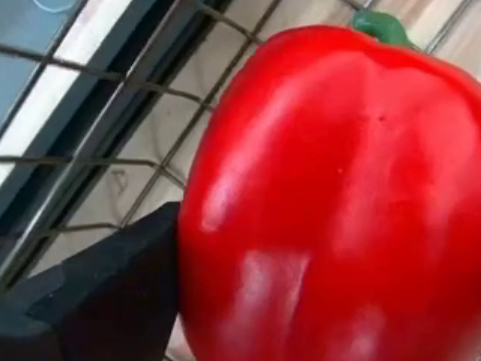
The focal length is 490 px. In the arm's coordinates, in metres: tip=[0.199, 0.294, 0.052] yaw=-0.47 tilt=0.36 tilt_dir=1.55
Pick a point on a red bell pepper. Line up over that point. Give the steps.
Red bell pepper: at (366, 209)
Spot straight below the gripper: (352, 223)
Error right in the image ~ 0.004 m
Error up in the image ~ 0.008 m
Image right, in the arm's axes = (cos(yaw), sin(yaw)) = (cos(-0.47), sin(-0.47)) = (0.892, -0.453)
Image up, in the arm's axes = (-sin(yaw), cos(yaw)) = (0.453, 0.892)
Move = error right * image right + error up * image up = 0.004 * (0.892, -0.453) + 0.008 * (0.453, 0.892) = (0.007, 0.005) m
Target = tip + move = (0.199, 0.294) + (0.007, 0.005) = (0.206, 0.299) m
Distance to move = sqrt(0.007**2 + 0.005**2) = 0.009 m
Lined up to begin with (within 0.02 m)? 0.009 < 0.02, so yes
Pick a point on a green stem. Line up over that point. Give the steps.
Green stem: at (382, 26)
Spot straight below the gripper: (352, 223)
Error right in the image ~ 0.006 m
Error up in the image ~ 0.046 m
Image right, in the arm's axes = (cos(yaw), sin(yaw)) = (cos(-0.47), sin(-0.47)) = (0.892, -0.453)
Image up, in the arm's axes = (-sin(yaw), cos(yaw)) = (0.453, 0.892)
Move = error right * image right + error up * image up = 0.006 * (0.892, -0.453) + 0.046 * (0.453, 0.892) = (0.026, 0.038) m
Target = tip + move = (0.199, 0.294) + (0.026, 0.038) = (0.225, 0.332) m
Distance to move = sqrt(0.026**2 + 0.038**2) = 0.046 m
Lined up to begin with (within 0.02 m)? 0.046 >= 0.02, so no
